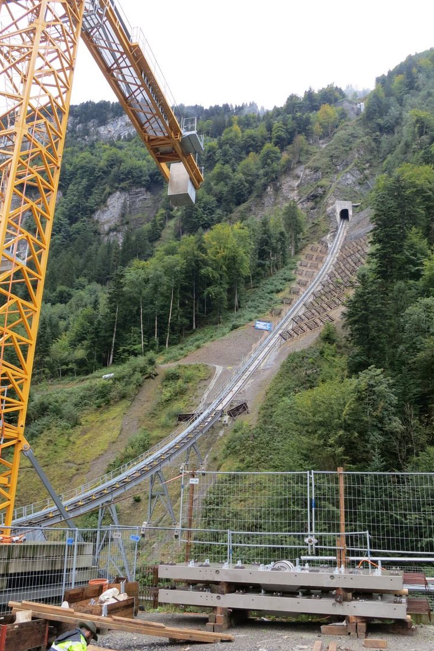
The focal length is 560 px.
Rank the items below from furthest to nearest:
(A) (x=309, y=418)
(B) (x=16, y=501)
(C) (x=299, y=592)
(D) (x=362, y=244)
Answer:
(D) (x=362, y=244) → (B) (x=16, y=501) → (A) (x=309, y=418) → (C) (x=299, y=592)

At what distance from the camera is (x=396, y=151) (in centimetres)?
7561

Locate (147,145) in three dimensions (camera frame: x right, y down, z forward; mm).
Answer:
(-3147, -8130, 25114)

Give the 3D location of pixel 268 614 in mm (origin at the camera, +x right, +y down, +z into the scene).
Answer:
(934, 5243, 10303)

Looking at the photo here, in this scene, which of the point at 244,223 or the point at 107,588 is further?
the point at 244,223

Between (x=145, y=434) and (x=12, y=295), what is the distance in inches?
709

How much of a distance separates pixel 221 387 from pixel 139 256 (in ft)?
143

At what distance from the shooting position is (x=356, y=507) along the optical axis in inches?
467

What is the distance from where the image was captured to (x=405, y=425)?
1789 centimetres

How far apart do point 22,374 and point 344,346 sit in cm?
1934

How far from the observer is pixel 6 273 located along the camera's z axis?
15.6m

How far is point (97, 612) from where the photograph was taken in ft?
29.7

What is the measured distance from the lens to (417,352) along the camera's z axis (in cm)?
2015

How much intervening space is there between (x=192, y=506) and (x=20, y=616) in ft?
13.5

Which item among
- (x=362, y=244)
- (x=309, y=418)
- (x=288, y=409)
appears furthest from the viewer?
(x=362, y=244)

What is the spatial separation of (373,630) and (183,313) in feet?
154

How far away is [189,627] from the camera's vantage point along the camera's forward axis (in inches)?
376

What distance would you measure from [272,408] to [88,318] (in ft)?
104

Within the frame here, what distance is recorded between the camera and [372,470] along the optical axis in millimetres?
15541

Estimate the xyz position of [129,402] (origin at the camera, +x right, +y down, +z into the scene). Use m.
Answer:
(-5.97, 5.21, 38.37)

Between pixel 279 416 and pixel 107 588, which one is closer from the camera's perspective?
pixel 107 588

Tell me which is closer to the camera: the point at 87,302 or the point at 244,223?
the point at 87,302

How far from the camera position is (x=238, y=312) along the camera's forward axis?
5748cm
